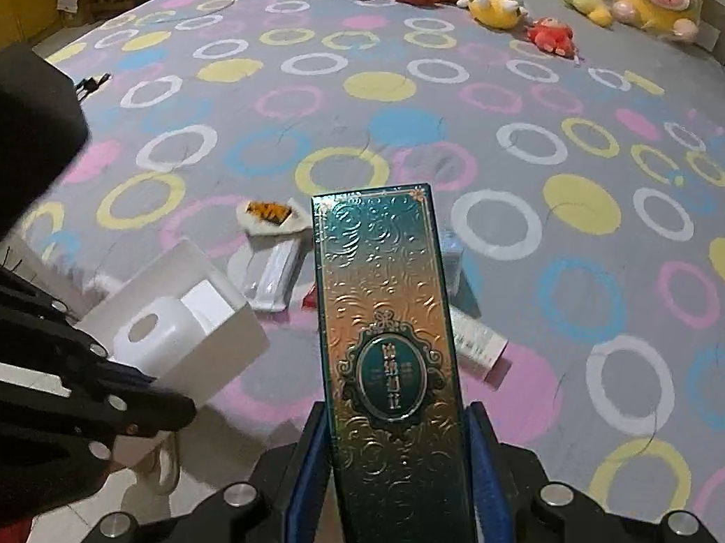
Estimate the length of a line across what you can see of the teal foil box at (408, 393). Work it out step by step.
True size ≈ 3.3 cm
Endpoints: (327, 402), (459, 388)
Size in the image = √((459 - 327)² + (402 - 388)²) = 133 px
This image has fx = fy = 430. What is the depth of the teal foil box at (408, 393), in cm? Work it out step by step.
Distance from the camera = focal length × true size / size in the image = 430 × 3.3 / 133 = 10.7 cm
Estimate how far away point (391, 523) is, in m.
0.097
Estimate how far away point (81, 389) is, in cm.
12.2
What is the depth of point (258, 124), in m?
0.521
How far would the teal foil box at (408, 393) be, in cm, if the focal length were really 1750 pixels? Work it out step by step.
Distance from the camera = focal length × true size / size in the image = 1750 × 3.3 / 133 = 43.4 cm
